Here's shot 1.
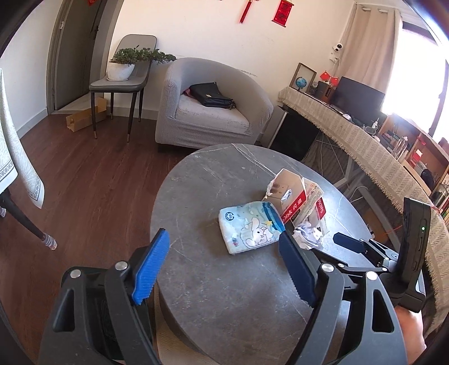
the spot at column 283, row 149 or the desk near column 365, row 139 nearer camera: The desk near column 365, row 139
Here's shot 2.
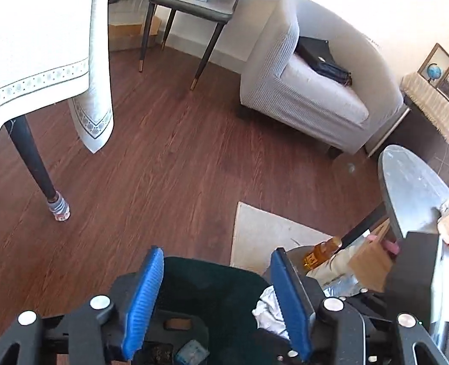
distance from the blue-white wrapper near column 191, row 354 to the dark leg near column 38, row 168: 534 millimetres
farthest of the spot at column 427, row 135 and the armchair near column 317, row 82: The spot at column 427, row 135
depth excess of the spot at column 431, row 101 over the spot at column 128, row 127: 241 millimetres
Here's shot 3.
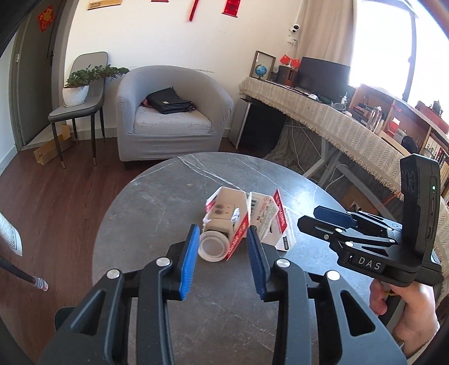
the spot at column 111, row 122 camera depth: 1250 millimetres
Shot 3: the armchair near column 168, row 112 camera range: 1012 millimetres
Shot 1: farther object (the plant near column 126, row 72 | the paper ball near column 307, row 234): The plant
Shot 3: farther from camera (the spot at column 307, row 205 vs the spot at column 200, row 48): The spot at column 200, row 48
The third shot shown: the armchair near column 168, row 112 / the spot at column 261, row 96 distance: 782 millimetres
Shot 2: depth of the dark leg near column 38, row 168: 444 millimetres
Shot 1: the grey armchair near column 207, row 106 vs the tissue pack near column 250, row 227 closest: The tissue pack
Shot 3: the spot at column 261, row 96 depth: 1292 millimetres
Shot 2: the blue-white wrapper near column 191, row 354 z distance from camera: 508 millimetres
